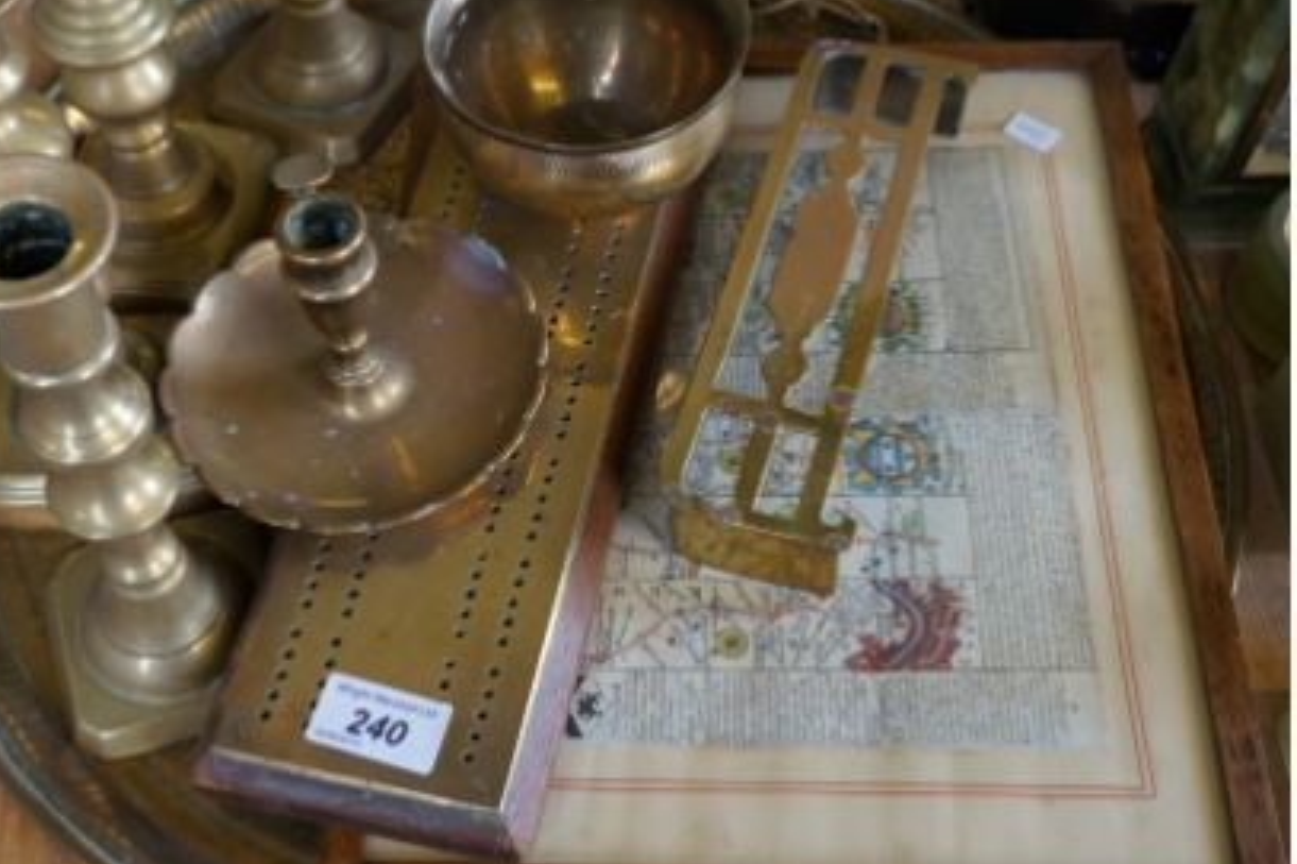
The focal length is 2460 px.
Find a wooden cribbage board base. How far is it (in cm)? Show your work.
Location: (466, 565)
Edge pixels: (345, 820), (626, 215)
Apparent span = sqrt((626 - 345)^2 + (820 - 215)^2) = 667 px
Real span: about 21.4 cm
Depth = focal length * real span / apparent span = 2460 * 21.4 / 667 = 78.9 cm
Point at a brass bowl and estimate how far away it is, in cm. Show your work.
Location: (587, 62)
Edge pixels: (428, 68), (744, 55)
Apparent span = sqrt((744 - 428)^2 + (68 - 55)^2) = 316 px
Real span: about 11.6 cm
Depth = focal length * real span / apparent span = 2460 * 11.6 / 316 = 90.3 cm
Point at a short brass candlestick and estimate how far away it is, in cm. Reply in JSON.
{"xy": [87, 451], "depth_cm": 72.0}
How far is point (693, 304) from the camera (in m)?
0.901
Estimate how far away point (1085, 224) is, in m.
0.906
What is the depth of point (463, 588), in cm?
79.2
